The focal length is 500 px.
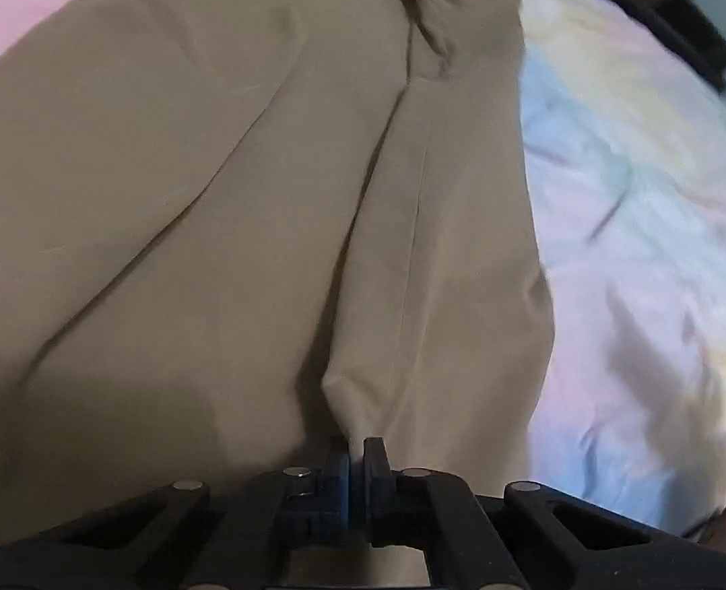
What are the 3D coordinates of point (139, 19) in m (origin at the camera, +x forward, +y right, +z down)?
(0.204, -0.110, -0.140)

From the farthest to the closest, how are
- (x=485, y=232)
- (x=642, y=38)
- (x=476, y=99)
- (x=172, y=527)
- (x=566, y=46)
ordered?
(x=642, y=38) → (x=566, y=46) → (x=476, y=99) → (x=485, y=232) → (x=172, y=527)

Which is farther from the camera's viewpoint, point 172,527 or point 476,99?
point 476,99

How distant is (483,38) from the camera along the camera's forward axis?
1.111 feet

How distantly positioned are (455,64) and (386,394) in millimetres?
240

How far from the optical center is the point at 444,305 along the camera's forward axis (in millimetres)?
217

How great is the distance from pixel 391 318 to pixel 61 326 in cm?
12.1

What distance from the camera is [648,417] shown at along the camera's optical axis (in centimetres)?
29.7

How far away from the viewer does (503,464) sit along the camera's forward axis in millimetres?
197

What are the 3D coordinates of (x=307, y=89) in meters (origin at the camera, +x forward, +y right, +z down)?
(0.241, -0.028, -0.106)

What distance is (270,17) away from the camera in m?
0.252

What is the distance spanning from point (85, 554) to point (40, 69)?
0.204 metres

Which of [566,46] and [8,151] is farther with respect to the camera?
[566,46]

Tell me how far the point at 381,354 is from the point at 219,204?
8.5 centimetres

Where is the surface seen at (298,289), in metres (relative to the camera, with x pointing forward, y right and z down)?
(0.191, -0.025, -0.002)

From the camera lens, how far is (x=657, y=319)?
1.093ft

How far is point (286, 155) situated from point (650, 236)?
30.3 cm

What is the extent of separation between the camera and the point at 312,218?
20.7 centimetres

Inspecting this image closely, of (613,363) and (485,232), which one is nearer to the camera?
(485,232)

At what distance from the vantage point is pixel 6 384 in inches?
4.84

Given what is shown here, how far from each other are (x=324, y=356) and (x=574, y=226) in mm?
213

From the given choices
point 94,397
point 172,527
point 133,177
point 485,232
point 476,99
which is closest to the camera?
point 172,527

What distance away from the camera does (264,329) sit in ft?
0.581
